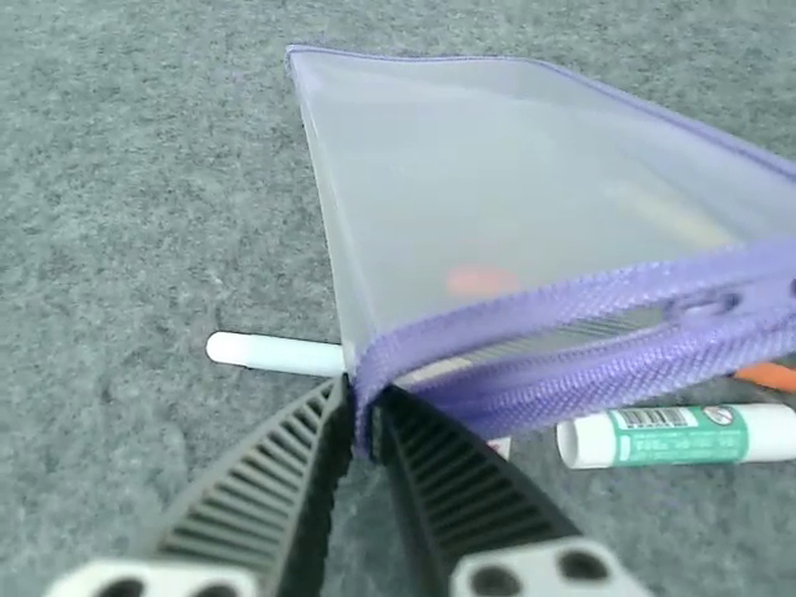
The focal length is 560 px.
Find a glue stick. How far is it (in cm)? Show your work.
Location: (739, 432)
Endpoints: (675, 407), (677, 463)
Span in the image = √((677 − 675)² + (463 − 407)²) = 56 px
True span ≈ 1.9 cm
Depth = focal length × true span / span in the image = 560 × 1.9 / 56 = 19.0 cm
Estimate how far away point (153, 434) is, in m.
0.194
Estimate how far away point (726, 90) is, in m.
0.311
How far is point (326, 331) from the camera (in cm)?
21.9
